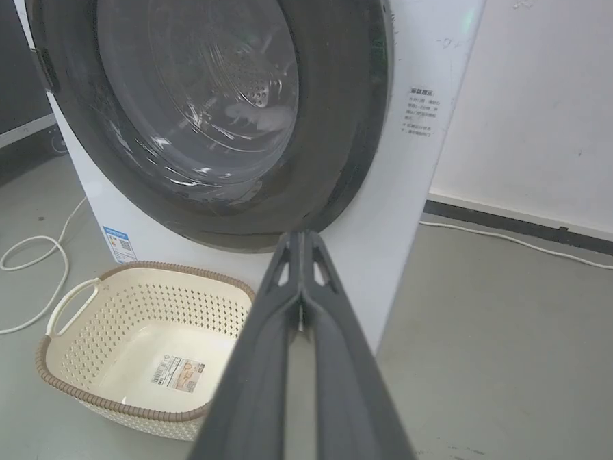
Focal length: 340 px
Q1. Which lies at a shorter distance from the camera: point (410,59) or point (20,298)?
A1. Point (410,59)

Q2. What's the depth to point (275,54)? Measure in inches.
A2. 15.4in

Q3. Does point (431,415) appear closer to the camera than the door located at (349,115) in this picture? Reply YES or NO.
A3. NO

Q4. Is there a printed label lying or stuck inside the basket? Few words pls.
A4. Yes, there's a label inside.

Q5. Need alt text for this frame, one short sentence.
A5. A robot gripper points toward a front-loading washing machine with a cream plastic basket on the floor beside it.

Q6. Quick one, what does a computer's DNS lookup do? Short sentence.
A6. It translates a domain name into an IP address.

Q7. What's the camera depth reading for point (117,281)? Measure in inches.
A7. 23.5in

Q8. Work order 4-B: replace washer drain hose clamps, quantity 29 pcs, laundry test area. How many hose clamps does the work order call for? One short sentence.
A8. The work order calls for 29 pcs of hose clamps.

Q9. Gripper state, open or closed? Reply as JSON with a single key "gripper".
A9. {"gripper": "closed"}

